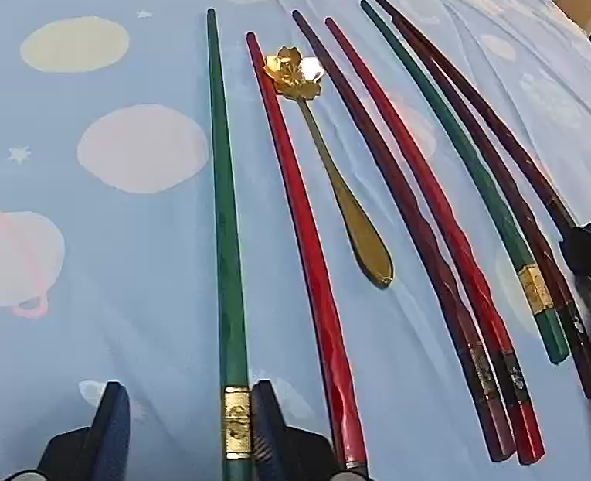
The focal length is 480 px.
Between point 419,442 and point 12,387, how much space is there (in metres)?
0.12

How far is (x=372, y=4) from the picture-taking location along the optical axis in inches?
11.36

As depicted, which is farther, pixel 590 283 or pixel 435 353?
pixel 590 283

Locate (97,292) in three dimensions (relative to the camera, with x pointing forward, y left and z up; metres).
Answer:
(0.132, 0.058, -0.015)

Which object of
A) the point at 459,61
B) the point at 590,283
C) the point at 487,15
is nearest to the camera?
the point at 590,283

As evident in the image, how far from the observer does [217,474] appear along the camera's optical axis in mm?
112

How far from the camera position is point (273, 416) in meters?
0.10

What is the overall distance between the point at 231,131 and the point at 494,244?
116 mm

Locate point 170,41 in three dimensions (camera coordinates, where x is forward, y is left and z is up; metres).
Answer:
(0.212, 0.057, 0.098)

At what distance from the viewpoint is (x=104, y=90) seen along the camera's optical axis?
0.18m

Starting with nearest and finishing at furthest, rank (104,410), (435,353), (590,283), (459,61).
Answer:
(104,410), (435,353), (590,283), (459,61)

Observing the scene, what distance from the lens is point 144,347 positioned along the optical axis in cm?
12.6

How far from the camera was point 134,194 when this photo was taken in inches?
6.11

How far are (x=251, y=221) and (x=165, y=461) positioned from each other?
0.271 feet

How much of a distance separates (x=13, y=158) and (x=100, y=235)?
5.2 centimetres

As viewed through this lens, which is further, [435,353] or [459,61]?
[459,61]

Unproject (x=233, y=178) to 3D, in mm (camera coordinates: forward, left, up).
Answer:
(169, 22, 22)

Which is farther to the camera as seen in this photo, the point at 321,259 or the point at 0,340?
the point at 321,259

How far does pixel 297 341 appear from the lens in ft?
0.46

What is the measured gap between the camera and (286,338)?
0.457 ft

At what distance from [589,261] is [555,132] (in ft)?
0.36

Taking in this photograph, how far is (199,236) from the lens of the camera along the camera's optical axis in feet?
0.50

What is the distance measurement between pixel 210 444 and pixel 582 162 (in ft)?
0.85
